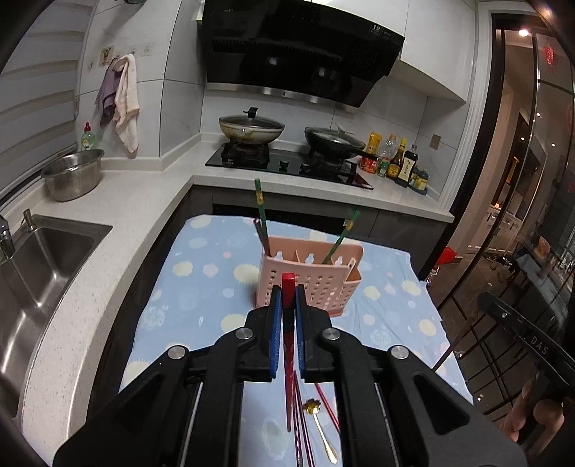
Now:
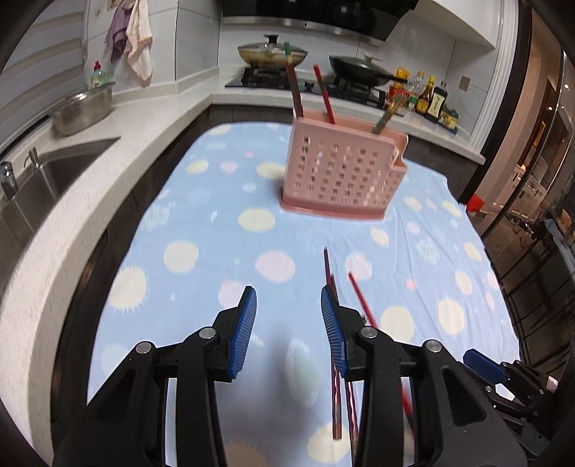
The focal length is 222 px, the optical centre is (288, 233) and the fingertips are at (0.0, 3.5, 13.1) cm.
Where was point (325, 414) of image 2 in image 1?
[292, 464]
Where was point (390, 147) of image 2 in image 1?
[344, 270]
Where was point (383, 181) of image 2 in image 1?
[339, 292]
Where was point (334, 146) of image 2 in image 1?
[296, 275]
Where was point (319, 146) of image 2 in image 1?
[284, 275]
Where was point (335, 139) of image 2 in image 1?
[296, 270]
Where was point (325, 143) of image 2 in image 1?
[288, 273]
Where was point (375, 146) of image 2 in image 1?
[330, 272]
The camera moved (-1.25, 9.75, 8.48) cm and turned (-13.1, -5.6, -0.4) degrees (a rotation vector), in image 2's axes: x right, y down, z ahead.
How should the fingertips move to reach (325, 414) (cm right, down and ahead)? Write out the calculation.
Same point in image 1: (292, 464)
Lens distortion: too large to triangulate
Depth ≈ 15.9 cm
Right of the camera ≈ 3.7 cm
Down from the camera ≈ 17.6 cm
From the fingertips = (right, down, depth) - fingertips = (3.7, 17.6, 15.9) - (0.0, 3.5, 13.1) = (3.7, 14.1, 2.8) cm
Between the fingers? no
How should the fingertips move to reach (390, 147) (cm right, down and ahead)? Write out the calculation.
Same point in image 1: (344, 270)
Lens distortion: too large to triangulate
Depth ≈ 26.0 cm
Right of the camera ≈ 13.9 cm
Down from the camera ≈ -11.6 cm
From the fingertips = (right, down, depth) - fingertips = (13.9, -11.6, 26.0) - (0.0, 3.5, 13.1) = (13.9, -15.1, 12.9) cm
Between the fingers? no
